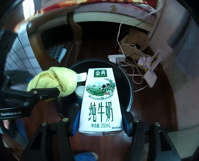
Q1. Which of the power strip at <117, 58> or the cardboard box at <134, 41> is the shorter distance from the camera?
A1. power strip

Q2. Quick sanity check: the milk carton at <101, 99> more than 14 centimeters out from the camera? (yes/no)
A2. No.

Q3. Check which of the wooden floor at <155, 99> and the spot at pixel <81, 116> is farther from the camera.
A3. wooden floor at <155, 99>

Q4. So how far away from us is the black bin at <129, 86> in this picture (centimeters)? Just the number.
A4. 21.9

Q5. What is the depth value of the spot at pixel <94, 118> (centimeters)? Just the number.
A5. 8.4

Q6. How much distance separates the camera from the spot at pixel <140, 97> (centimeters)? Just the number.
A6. 46.1

